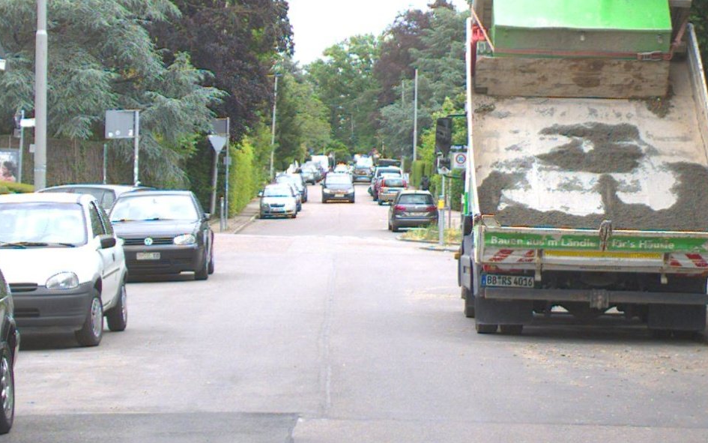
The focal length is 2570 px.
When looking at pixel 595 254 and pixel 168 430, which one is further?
pixel 595 254

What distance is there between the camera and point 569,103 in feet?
88.8

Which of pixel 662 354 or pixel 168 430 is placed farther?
pixel 662 354

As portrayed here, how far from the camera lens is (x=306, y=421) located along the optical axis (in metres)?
16.5

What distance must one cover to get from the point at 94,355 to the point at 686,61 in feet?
25.4

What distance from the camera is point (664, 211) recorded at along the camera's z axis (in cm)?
2537

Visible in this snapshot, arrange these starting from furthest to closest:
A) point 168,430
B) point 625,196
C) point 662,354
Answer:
point 625,196 > point 662,354 > point 168,430

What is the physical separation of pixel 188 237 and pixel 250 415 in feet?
74.8

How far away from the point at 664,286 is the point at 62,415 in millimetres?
9377

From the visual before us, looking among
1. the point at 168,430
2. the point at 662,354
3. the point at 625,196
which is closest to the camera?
the point at 168,430

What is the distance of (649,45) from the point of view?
2687 cm

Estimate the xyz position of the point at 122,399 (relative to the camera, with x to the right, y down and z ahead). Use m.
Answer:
(-1.64, 1.25, 18.25)

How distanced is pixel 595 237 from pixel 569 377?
4189 millimetres

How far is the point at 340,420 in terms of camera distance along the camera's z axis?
1646cm

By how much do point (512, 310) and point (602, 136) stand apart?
7.22 feet

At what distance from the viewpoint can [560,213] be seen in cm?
2526

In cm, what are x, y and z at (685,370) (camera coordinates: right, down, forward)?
(276, 123, 2137)

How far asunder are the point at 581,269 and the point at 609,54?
3161 mm

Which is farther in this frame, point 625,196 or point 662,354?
point 625,196

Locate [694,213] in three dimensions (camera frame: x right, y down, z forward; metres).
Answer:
(3.37, -0.08, 25.32)

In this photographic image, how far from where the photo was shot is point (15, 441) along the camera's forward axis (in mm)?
15342

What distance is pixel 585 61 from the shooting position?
26966 millimetres

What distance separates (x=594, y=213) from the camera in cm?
2538
